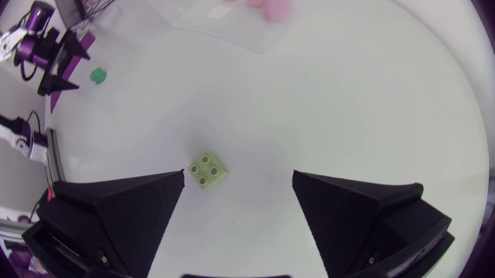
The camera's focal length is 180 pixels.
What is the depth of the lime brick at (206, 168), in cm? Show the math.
Real size ≈ 3.4 cm
Edge pixels: (197, 157), (216, 181)
Apparent size = √((216 - 197)² + (181 - 157)²) = 31 px
Depth = focal length · real size / apparent size = 180 · 3.4 / 31 = 19.7 cm
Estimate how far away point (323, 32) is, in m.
0.225
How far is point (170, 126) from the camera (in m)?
0.227
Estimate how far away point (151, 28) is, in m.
0.316
